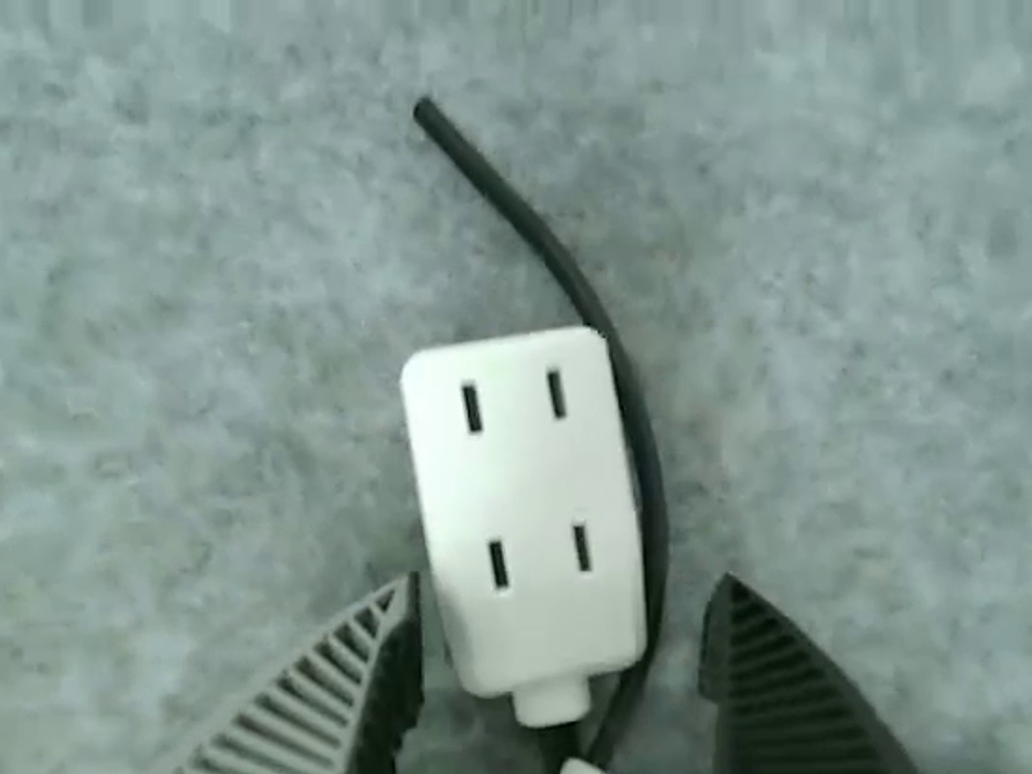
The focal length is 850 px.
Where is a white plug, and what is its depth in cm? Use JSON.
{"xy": [512, 417], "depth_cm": 11.7}
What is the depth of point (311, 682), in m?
0.10
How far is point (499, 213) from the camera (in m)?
0.15
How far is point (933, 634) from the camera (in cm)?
14.3
